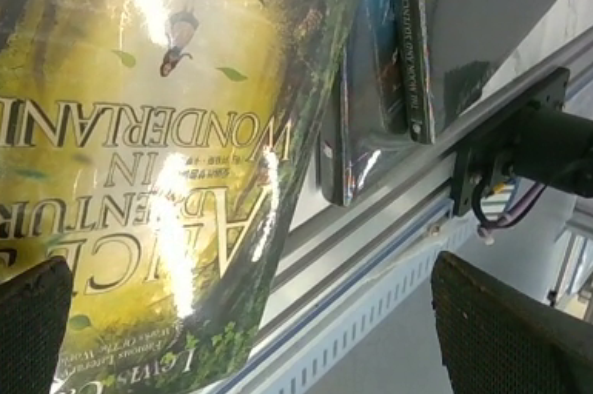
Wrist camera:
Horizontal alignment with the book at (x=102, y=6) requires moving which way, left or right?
For the book at (x=102, y=6), it's left.
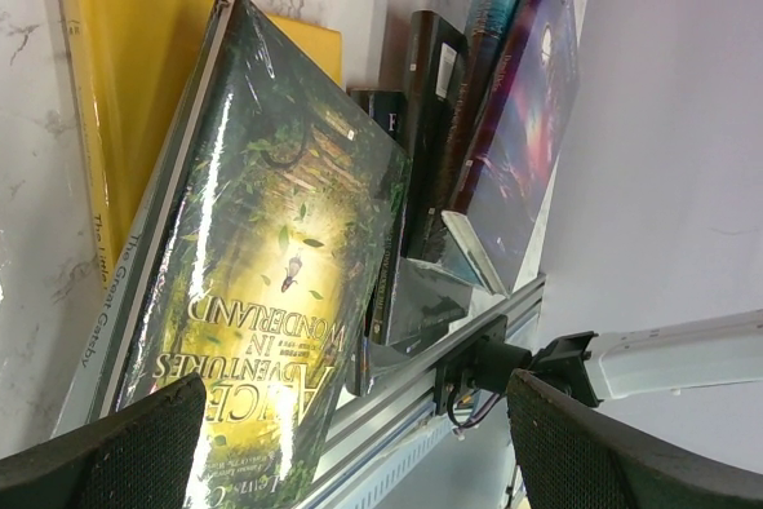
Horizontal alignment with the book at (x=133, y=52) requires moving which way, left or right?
For the book at (x=133, y=52), it's left.
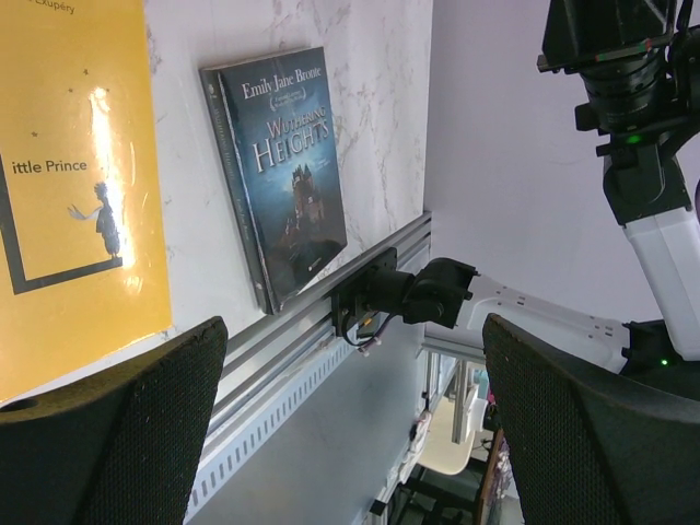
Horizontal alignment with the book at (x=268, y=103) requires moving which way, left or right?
For the book at (x=268, y=103), it's left.
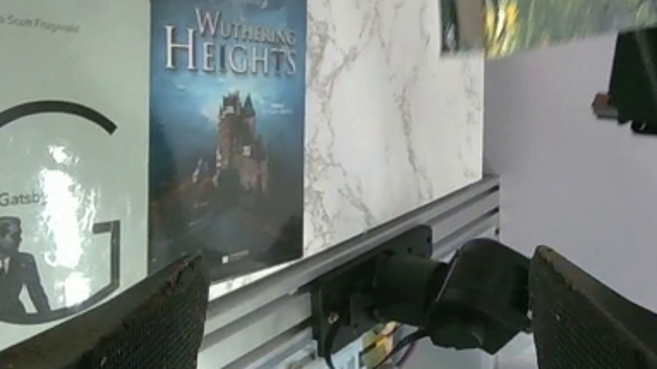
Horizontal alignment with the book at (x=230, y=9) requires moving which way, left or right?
For the book at (x=230, y=9), it's left.
